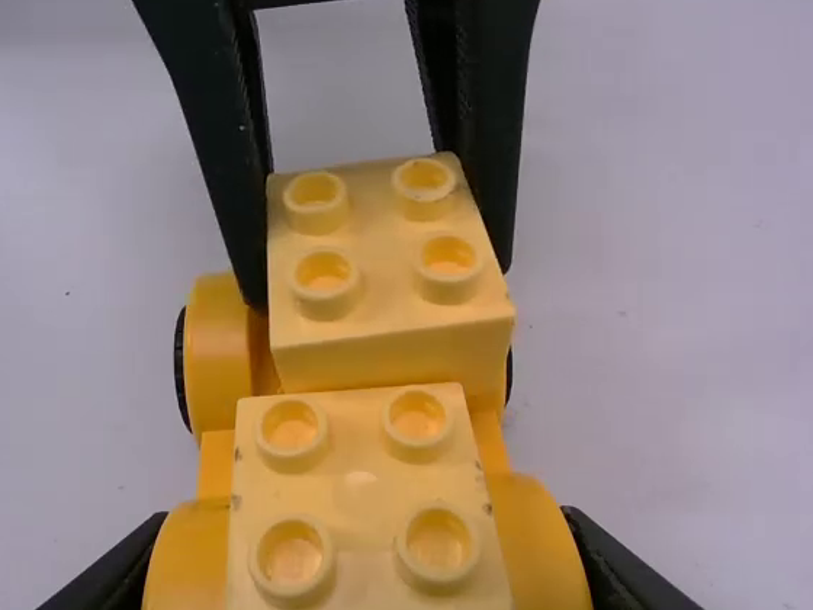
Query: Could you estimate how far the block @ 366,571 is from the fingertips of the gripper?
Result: Looks like 30 millimetres.
